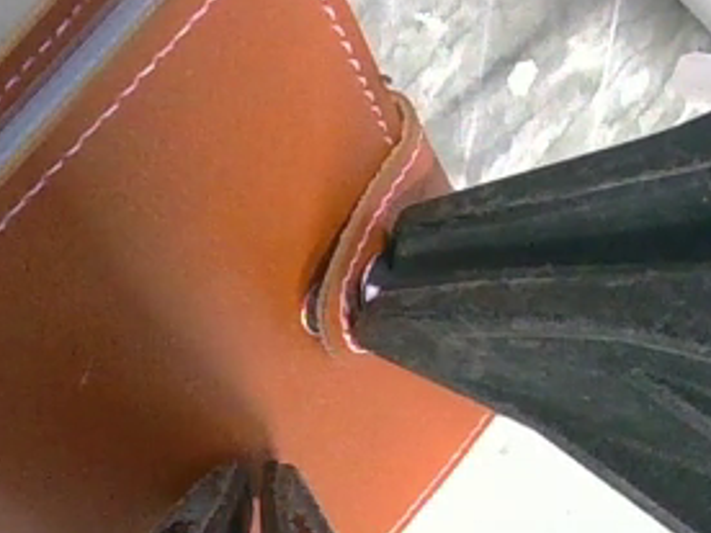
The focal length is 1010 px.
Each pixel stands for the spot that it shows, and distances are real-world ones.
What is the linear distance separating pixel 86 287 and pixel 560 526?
18.5cm

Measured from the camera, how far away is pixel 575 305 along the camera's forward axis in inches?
4.56

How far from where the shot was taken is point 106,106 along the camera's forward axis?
10.9 cm

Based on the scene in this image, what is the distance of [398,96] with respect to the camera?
0.143 meters

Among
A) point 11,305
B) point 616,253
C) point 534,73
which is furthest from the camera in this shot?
point 534,73

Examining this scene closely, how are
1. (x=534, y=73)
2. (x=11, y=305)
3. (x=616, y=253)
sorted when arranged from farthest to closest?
(x=534, y=73), (x=616, y=253), (x=11, y=305)

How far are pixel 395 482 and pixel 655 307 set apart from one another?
0.239 ft

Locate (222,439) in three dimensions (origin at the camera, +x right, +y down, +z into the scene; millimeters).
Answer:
(-19, 24, 139)

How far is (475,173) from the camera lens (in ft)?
0.631

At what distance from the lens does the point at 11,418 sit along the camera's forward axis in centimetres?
11.4

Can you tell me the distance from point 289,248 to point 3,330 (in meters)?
0.041

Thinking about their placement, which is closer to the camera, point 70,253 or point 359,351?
point 70,253

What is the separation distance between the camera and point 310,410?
150mm

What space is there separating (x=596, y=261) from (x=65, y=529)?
3.04 inches

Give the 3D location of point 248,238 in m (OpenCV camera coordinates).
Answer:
(-0.014, -0.003, 0.130)

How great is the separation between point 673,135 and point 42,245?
0.073m

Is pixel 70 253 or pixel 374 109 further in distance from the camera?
pixel 374 109

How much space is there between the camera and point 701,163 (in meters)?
0.117

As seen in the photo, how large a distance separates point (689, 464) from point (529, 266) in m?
0.036

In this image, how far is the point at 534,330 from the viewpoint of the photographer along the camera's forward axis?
0.119m

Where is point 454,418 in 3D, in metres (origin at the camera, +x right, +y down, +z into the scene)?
(0.017, 0.027, 0.176)

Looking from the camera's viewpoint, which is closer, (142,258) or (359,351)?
(142,258)

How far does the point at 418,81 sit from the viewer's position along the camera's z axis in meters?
0.173
